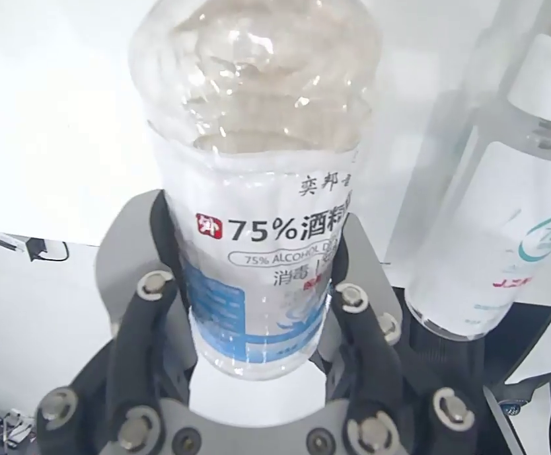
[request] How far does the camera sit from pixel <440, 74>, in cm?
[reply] About 11cm.
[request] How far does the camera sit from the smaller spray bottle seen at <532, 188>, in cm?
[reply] About 9cm.
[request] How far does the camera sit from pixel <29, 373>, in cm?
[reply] About 238cm.
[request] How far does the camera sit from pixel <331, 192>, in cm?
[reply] About 8cm.
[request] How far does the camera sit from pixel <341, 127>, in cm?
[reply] About 7cm.
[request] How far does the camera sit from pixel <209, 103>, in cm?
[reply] About 7cm.
